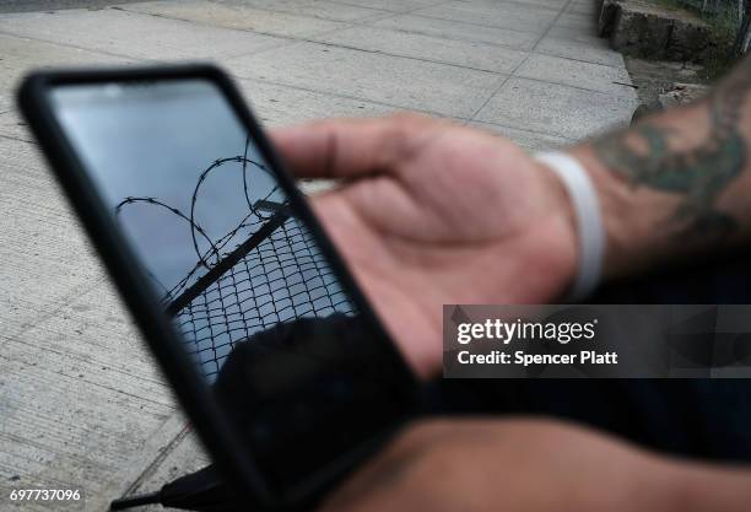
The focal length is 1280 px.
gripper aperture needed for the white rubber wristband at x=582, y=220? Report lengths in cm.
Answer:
1.0 cm, roughly.
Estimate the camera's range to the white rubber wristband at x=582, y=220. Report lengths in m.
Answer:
Approximately 0.504 m.
